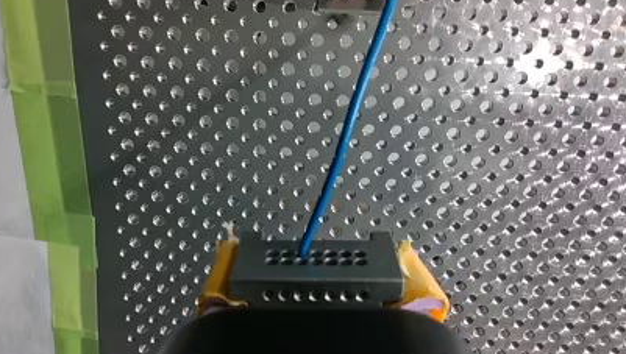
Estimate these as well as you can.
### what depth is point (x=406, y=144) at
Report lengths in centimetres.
34.5 cm

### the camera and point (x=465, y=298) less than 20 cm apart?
no

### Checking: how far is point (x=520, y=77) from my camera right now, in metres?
0.326 m

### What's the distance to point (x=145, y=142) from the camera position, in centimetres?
35.3 cm

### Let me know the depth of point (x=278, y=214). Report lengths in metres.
0.363 m

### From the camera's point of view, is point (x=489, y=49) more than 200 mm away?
yes

